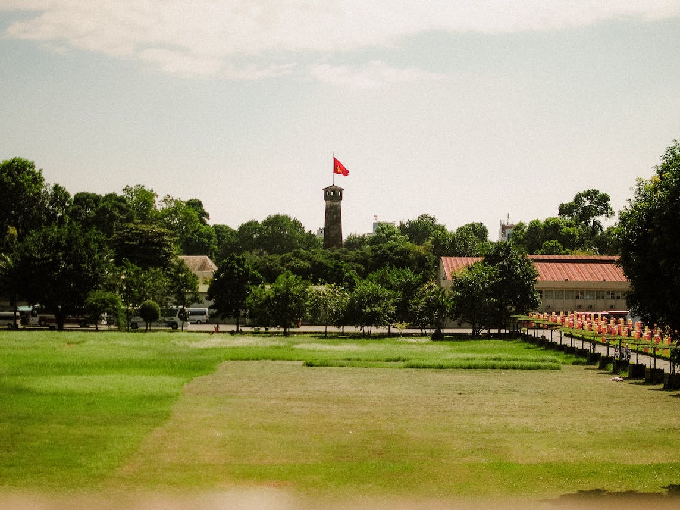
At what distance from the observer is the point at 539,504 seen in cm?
1492

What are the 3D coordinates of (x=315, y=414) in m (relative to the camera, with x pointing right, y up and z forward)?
(-0.84, -5.37, 24.70)

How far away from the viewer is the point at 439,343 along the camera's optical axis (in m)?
58.8

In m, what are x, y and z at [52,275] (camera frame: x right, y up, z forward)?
(-25.42, -1.84, 64.60)

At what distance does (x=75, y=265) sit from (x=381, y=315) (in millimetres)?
28130

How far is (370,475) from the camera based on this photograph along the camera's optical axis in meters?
16.9

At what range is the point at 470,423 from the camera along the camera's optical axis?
23432 mm

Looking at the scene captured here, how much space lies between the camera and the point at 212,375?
116 ft

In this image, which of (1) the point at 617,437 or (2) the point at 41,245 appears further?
(2) the point at 41,245

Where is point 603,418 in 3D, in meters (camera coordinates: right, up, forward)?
(8.88, -5.51, 24.76)

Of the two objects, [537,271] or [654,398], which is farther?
[537,271]

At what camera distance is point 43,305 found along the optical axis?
66.8 metres

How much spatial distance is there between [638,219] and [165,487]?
1316 centimetres

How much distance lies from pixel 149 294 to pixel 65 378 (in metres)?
38.7

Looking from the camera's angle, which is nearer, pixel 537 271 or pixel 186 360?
pixel 186 360

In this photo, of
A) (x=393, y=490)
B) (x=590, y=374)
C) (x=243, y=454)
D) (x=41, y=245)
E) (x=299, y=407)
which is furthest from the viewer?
(x=41, y=245)

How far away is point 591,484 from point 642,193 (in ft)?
26.7

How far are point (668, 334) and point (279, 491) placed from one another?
1016 centimetres

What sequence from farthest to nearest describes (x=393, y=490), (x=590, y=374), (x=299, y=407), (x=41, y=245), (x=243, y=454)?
1. (x=41, y=245)
2. (x=590, y=374)
3. (x=299, y=407)
4. (x=243, y=454)
5. (x=393, y=490)

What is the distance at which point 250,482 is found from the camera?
1630cm

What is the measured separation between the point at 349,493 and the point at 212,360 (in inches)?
1060

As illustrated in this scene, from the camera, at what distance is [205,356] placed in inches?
1733

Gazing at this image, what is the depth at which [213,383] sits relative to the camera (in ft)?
106
